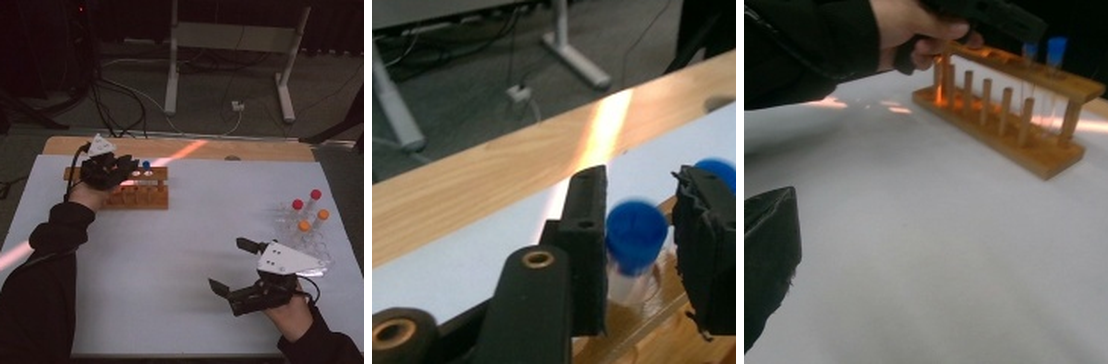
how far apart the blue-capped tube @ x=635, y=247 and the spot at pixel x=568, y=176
roughly 9.2 inches

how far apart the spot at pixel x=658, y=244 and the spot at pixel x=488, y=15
roughly 86.4 inches

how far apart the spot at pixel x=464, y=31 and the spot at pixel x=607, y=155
roughly 72.5 inches

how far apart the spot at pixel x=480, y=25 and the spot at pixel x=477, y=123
roughly 32.7 inches

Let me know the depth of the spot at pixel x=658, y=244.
Looks like 3.4 inches.

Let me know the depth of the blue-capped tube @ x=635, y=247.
Estimated at 3.4 inches.

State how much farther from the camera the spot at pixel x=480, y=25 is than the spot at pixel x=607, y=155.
Around 65.9 inches, I think.

